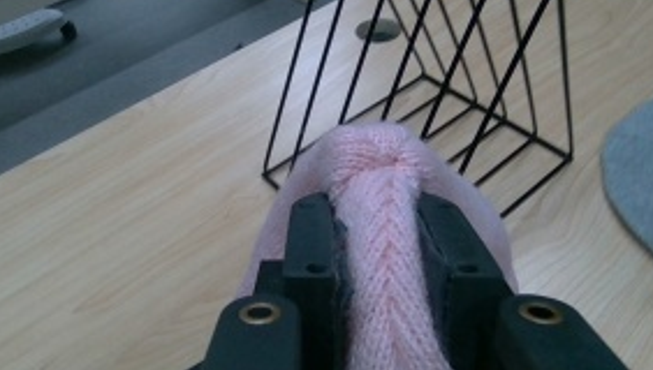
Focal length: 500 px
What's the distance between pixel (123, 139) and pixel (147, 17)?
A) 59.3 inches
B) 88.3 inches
A

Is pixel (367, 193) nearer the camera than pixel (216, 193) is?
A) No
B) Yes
B

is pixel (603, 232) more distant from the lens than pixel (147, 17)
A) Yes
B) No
B

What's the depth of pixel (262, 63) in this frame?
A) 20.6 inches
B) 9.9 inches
A

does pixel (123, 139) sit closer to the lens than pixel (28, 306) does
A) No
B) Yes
A

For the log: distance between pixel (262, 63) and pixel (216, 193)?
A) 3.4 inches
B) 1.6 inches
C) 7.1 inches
C

